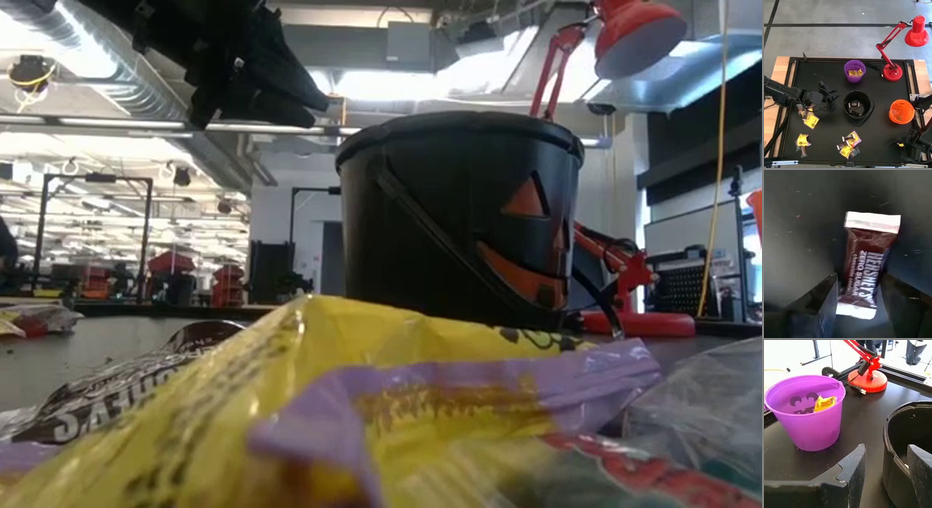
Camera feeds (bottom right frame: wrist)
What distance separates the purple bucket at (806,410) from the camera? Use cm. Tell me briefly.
Around 39.6 centimetres.

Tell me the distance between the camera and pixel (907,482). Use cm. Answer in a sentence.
The depth is 15.9 centimetres.

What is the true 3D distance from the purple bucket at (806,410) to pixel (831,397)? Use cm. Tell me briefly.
About 7.5 centimetres apart.

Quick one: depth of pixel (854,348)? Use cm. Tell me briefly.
Approximately 44.6 centimetres.

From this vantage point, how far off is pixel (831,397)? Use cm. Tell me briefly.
36.7 centimetres or so.

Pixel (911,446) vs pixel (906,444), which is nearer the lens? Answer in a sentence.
The closer one is pixel (911,446).

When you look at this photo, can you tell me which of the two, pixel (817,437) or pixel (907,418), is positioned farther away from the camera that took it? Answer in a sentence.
Pixel (817,437) is further away.

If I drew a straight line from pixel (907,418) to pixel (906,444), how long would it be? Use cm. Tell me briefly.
Somewhere around 6.7 centimetres.

